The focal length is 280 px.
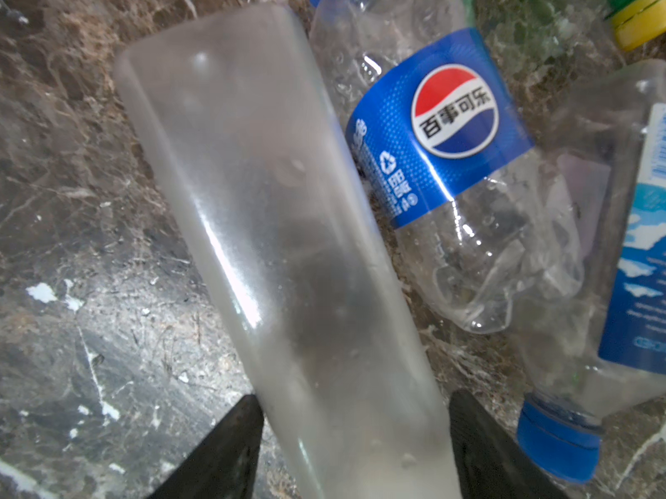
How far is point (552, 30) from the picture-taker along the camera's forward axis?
139mm

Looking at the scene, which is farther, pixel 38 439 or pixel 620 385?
pixel 38 439

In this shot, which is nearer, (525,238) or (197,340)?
(525,238)

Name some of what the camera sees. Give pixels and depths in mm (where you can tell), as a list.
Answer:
- frosted clear bottle (281, 216)
- blue-labelled cola bottle (432, 138): 82 mm

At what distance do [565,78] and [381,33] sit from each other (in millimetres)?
127

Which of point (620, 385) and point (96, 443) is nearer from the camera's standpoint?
point (620, 385)

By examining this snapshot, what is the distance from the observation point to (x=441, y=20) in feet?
0.27

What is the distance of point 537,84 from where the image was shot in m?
0.14

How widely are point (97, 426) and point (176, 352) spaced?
4.6 cm

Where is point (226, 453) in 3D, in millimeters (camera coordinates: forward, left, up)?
(75, 27, -49)

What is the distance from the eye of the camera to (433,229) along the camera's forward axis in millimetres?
89

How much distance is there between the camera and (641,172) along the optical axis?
9.2 cm

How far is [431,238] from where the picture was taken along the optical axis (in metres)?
0.09

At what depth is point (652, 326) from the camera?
92 mm

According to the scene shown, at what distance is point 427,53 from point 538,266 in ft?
0.24

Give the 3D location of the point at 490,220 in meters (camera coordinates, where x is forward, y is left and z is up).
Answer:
(0.083, -0.049, 0.009)

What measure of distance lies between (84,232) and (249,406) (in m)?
0.10

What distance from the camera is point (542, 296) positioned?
0.296 ft
